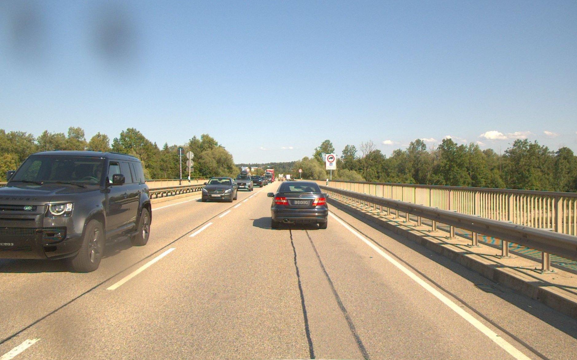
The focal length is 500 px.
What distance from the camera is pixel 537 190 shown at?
9580mm

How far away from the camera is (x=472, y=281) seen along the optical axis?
7.37 meters

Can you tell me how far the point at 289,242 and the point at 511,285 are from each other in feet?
18.3

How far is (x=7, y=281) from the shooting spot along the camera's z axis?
700 cm

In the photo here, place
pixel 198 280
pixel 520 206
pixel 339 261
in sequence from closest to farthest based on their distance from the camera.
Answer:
pixel 198 280 → pixel 339 261 → pixel 520 206

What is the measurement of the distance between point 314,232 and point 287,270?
5.49 meters

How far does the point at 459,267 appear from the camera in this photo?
28.0ft

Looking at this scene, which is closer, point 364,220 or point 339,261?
point 339,261

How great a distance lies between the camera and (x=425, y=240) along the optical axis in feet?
37.3

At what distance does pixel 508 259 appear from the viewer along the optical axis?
8.18 metres

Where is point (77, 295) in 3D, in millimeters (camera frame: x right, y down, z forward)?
(-2667, 1394, 6305)

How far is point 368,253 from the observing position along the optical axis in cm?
992

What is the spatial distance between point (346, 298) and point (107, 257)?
4374mm

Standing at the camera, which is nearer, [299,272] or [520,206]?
[299,272]

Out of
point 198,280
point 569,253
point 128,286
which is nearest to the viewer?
point 569,253

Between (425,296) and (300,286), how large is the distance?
5.58ft

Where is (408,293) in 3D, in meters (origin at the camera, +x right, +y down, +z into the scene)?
(1.58, 1.43, 6.51)

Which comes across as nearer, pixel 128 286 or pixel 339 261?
pixel 128 286

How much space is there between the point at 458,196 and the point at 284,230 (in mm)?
5047

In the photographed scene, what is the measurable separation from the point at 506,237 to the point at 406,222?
279 inches

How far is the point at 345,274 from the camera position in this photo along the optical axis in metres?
7.86

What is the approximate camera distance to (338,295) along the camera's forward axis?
6407mm

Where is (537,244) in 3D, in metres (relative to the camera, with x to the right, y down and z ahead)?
(3.46, 0.85, 6.86)
